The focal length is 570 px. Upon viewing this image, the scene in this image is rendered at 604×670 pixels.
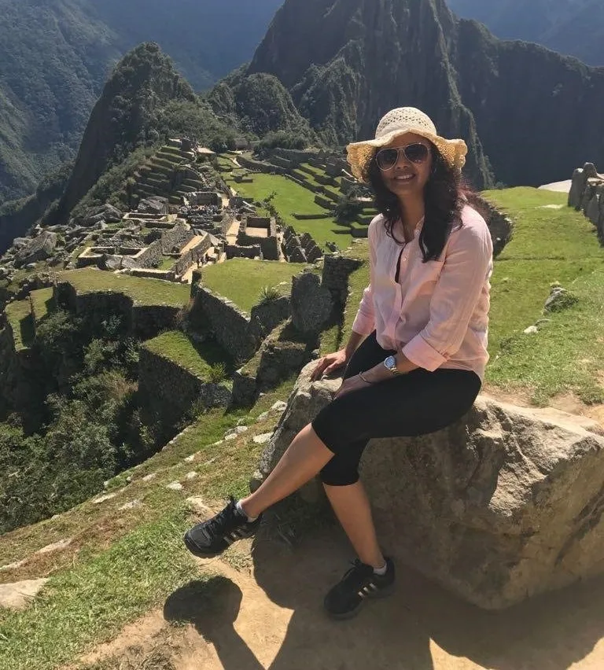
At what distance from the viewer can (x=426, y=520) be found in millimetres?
3525

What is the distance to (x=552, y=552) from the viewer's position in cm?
336

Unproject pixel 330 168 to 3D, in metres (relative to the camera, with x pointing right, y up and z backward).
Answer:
(3.21, 18.57, -63.62)

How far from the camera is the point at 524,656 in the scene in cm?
297

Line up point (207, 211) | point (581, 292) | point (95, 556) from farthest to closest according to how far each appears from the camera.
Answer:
point (207, 211) → point (581, 292) → point (95, 556)

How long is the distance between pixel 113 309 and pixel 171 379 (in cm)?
496

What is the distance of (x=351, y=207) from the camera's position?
45312 millimetres

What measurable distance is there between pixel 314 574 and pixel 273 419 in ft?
11.8

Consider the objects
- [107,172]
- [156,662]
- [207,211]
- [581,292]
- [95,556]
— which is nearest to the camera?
[156,662]

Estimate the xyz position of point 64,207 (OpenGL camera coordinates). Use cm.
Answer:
(-3202, 1710, -7669)

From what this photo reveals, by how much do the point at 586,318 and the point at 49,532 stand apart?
660 centimetres

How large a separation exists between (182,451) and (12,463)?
5.83m

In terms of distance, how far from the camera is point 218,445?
7.06m

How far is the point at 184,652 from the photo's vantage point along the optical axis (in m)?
2.96

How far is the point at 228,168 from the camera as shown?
207ft

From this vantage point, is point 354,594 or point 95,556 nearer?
point 354,594

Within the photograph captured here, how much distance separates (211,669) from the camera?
2.89m

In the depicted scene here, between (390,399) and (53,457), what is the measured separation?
33.8 feet

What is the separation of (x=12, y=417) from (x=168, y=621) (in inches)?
560

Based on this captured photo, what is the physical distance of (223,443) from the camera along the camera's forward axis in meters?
7.06

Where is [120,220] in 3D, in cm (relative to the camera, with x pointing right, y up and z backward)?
(-1240, 783, -3897)

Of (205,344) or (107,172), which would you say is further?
(107,172)
